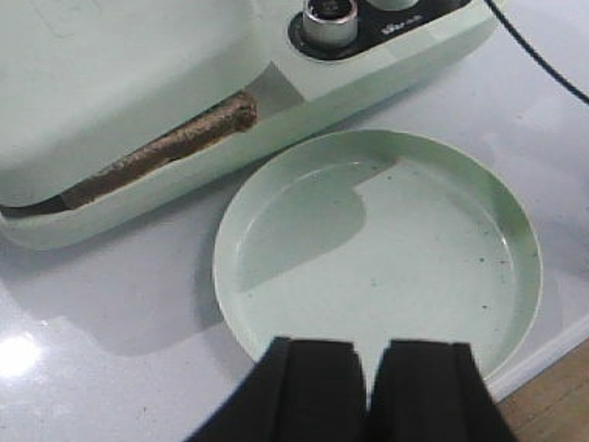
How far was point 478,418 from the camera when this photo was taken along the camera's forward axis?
3.62 inches

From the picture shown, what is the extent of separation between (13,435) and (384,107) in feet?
0.968

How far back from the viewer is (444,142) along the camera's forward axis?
19.47 inches

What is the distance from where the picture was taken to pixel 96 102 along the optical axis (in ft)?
1.229

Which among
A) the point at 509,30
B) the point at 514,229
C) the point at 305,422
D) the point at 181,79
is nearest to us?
the point at 305,422

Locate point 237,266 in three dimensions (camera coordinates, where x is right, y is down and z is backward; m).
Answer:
(-0.032, 0.026, -0.438)

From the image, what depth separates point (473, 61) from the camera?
53.6 centimetres

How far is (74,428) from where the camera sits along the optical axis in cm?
39.9

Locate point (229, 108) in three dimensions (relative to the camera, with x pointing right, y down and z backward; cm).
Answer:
(-3.4, -6.0, -41.3)

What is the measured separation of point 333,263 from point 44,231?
0.154 meters

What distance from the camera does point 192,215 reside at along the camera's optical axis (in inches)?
18.45

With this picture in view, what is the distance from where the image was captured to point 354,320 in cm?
41.9

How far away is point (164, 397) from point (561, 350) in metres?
0.217

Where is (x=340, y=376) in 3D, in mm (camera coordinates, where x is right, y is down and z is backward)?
(6, 21, -103)

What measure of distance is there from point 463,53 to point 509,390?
22.1 cm

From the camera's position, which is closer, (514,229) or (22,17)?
(22,17)

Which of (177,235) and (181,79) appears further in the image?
(177,235)

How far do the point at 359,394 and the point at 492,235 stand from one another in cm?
36.5

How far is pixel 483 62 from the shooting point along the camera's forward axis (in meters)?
0.534

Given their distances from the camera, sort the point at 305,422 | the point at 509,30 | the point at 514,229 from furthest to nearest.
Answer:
1. the point at 509,30
2. the point at 514,229
3. the point at 305,422

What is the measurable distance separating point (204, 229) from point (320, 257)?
73mm

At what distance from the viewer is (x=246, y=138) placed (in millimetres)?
434

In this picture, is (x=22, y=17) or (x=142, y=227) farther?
(x=142, y=227)
